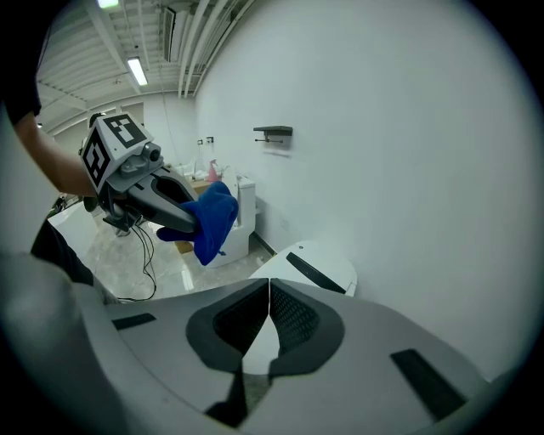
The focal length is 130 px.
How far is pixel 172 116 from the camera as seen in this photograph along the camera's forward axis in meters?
2.777

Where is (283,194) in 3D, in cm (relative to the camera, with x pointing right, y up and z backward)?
(9.0, 15.1, -90.9)

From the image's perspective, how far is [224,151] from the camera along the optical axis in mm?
1649

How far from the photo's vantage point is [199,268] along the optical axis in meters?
1.067

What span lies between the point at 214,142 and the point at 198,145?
179.0 cm

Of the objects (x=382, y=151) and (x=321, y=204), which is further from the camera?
(x=321, y=204)

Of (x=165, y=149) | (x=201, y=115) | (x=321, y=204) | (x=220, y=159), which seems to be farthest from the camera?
(x=165, y=149)

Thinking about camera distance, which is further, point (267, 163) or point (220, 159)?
point (220, 159)

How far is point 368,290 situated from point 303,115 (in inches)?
39.92

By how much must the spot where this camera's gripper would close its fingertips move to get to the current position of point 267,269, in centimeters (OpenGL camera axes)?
(-0.9, -19.8, -46.1)

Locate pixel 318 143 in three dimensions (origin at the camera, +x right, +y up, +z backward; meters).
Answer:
(0.243, 0.369, -0.589)

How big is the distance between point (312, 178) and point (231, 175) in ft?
1.883

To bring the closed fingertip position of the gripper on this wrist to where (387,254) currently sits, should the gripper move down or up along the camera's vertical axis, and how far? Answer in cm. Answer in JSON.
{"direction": "down", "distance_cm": 11.8}

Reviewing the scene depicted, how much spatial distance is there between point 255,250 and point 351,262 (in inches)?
36.74

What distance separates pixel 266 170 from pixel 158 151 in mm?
908

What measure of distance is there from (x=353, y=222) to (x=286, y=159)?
0.546 metres

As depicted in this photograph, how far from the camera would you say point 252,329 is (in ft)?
0.249

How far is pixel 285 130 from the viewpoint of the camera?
66.2cm

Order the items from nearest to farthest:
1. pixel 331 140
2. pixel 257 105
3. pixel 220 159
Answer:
1. pixel 331 140
2. pixel 257 105
3. pixel 220 159

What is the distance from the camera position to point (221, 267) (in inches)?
43.49

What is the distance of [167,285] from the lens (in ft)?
2.804

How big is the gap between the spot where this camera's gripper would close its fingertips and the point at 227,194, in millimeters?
109

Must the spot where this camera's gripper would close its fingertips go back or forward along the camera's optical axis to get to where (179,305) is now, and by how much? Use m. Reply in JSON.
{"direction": "back", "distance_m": 0.057}

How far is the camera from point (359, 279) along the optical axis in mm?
562

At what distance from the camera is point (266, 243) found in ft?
4.299

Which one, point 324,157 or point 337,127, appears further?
point 324,157

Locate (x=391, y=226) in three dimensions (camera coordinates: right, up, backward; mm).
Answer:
(490, -45, -411)
